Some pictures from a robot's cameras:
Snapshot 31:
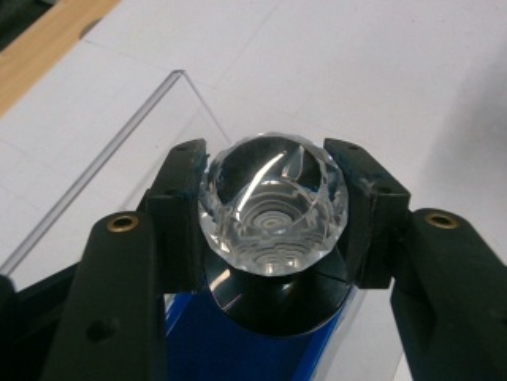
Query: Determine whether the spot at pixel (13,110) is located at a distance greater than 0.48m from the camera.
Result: Nope
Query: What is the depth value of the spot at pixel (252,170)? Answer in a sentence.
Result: The estimated depth of the spot at pixel (252,170) from the camera is 0.093m.
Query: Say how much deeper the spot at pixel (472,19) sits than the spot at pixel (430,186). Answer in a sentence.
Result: Along the viewing axis, the spot at pixel (472,19) lies beyond the spot at pixel (430,186) by 0.063m.
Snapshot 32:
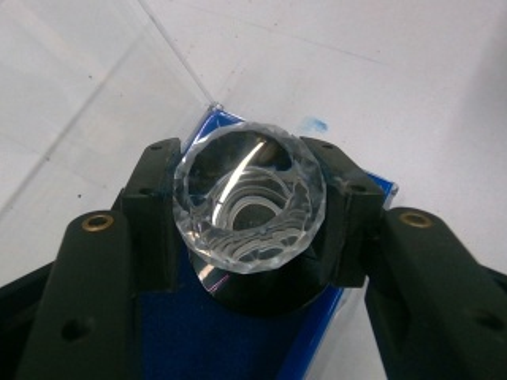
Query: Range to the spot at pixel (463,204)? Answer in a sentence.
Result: In this image, the depth of the spot at pixel (463,204) is roughly 0.151m.
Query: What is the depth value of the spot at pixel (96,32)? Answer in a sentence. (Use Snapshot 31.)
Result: Seen from the camera, the spot at pixel (96,32) lies at a depth of 0.322m.
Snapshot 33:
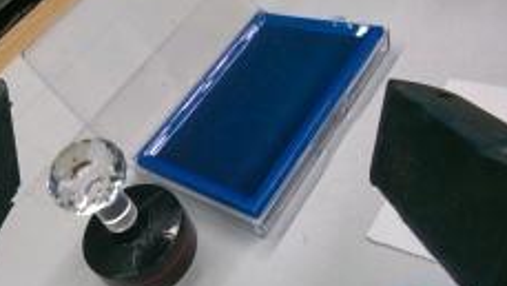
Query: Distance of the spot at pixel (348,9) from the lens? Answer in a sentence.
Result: The depth of the spot at pixel (348,9) is 0.322m.
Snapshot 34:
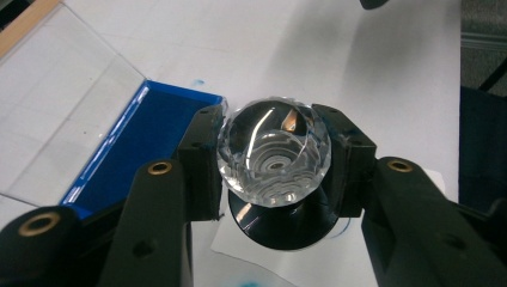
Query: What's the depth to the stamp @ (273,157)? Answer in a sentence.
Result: The stamp @ (273,157) has a depth from the camera of 0.089m.
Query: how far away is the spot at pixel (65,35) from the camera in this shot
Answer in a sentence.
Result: The depth of the spot at pixel (65,35) is 0.330m.
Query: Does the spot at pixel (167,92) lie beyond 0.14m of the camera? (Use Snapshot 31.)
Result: Yep
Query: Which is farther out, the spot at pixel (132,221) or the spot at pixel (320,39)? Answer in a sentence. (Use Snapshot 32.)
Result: Of the spot at pixel (132,221) and the spot at pixel (320,39), the one farther from the camera is the spot at pixel (320,39).
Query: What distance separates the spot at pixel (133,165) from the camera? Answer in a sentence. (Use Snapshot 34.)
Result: The image puts the spot at pixel (133,165) at a depth of 0.207m.
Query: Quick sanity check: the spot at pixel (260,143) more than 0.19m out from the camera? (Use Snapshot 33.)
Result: Yep
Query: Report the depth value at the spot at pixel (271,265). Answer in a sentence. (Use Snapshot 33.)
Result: The depth of the spot at pixel (271,265) is 0.219m.
